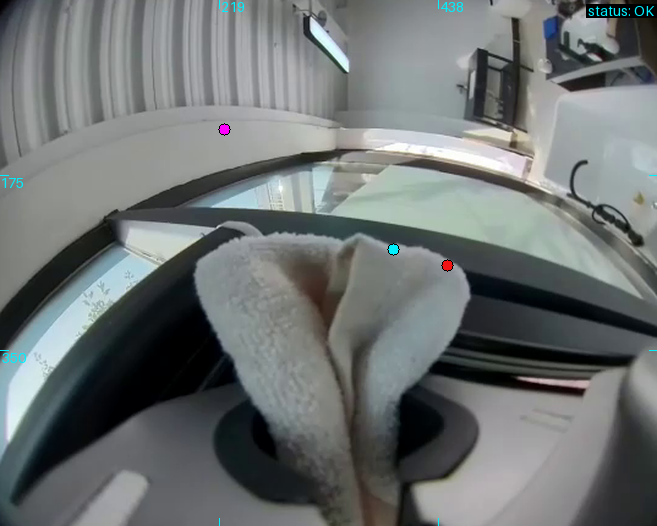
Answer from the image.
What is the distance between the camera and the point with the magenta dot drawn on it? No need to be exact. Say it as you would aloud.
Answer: One thousand one hundred twenty millimetres.
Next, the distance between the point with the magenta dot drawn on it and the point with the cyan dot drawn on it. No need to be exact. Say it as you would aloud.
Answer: One thousand six hundred fifty-eight millimetres.
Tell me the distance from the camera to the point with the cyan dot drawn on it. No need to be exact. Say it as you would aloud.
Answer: Sixty-three millimetres.
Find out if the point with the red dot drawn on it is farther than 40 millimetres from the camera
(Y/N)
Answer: Y.
